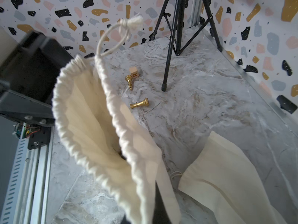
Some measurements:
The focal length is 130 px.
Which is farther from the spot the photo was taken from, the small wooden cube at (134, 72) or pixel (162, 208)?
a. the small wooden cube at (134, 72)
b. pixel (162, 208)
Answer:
a
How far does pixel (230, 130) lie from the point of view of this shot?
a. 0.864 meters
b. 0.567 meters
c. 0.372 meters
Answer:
c
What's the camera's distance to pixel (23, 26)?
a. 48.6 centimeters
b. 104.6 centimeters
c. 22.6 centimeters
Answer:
a
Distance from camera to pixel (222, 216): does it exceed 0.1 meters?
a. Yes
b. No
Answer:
a
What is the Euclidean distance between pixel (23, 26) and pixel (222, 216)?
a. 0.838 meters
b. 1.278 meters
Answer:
a
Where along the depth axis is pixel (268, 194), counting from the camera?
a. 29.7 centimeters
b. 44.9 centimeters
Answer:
a
